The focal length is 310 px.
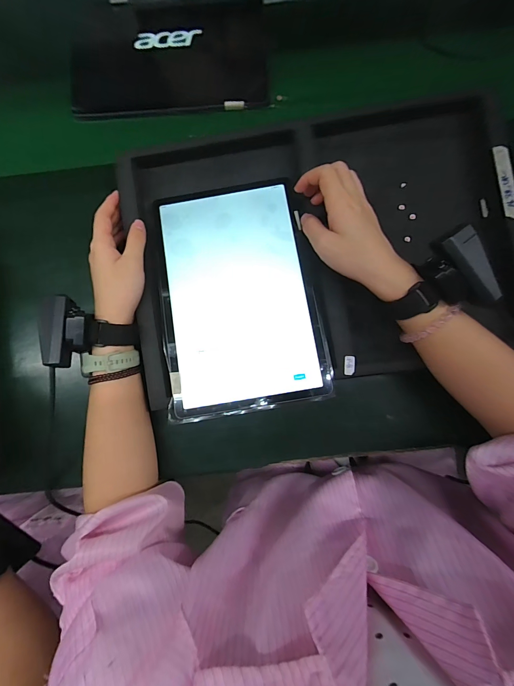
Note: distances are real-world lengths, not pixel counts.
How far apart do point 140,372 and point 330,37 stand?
0.493 meters

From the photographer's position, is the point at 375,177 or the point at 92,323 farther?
the point at 375,177

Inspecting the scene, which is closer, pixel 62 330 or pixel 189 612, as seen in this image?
pixel 189 612

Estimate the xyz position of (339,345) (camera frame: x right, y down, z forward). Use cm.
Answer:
(8.9, 0.3, 33.4)

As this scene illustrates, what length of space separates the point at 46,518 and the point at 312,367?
1.636ft

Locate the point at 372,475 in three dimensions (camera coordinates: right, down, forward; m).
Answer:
(0.127, 0.145, 0.341)

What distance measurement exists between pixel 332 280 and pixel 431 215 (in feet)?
0.480

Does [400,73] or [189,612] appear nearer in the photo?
[189,612]

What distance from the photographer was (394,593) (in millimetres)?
218

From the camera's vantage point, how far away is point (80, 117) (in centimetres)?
39.4

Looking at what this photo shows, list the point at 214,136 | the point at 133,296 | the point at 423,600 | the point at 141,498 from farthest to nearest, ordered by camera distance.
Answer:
the point at 214,136
the point at 133,296
the point at 141,498
the point at 423,600

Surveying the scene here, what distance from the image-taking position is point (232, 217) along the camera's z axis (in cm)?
35.7

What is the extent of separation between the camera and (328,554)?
26.2 centimetres

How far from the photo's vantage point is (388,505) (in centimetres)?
29.9

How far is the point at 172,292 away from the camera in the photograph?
348 mm

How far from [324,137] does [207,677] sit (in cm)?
46.8

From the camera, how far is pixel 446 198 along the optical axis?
0.353 m

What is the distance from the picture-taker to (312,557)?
0.254 meters

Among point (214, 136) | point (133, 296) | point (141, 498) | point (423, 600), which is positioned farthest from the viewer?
point (214, 136)

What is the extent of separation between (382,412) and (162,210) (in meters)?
0.349

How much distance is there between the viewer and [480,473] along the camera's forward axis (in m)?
0.263

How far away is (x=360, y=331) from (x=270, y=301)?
0.337ft

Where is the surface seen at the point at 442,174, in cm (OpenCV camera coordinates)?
(21.2, -19.2, 35.4)
